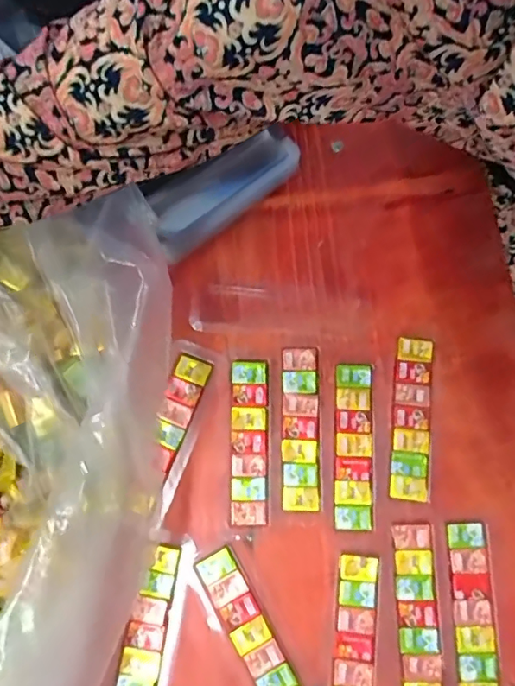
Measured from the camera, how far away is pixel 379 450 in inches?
14.61

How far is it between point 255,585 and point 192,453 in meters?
0.102

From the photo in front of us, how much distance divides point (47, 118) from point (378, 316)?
10.51 inches

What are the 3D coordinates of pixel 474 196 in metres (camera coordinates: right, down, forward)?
(0.181, -0.122, 0.420)

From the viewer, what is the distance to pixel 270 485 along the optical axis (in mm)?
364

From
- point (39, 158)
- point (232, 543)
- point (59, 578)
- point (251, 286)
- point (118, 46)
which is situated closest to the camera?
point (118, 46)

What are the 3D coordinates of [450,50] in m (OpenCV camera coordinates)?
(0.086, -0.130, 0.223)

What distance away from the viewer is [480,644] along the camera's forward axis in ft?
1.135

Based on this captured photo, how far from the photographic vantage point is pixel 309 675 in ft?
1.131

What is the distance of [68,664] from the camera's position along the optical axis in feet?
0.965

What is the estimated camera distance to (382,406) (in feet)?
1.236

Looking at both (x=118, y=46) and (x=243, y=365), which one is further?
(x=243, y=365)

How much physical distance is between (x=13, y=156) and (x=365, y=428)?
28.2cm

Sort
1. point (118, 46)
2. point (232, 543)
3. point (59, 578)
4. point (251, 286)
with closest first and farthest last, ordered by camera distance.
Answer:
point (118, 46) < point (59, 578) < point (232, 543) < point (251, 286)

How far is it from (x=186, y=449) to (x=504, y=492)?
0.237 meters

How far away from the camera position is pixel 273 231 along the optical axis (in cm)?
41.3

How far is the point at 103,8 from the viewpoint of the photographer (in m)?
0.222

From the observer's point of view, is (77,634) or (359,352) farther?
(359,352)

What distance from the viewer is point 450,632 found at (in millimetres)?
347

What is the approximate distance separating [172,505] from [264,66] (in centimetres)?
28.5

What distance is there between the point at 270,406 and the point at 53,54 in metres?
0.253

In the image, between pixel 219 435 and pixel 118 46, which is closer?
pixel 118 46

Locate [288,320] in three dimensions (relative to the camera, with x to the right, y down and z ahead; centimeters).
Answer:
(2.4, -1.7, 39.5)
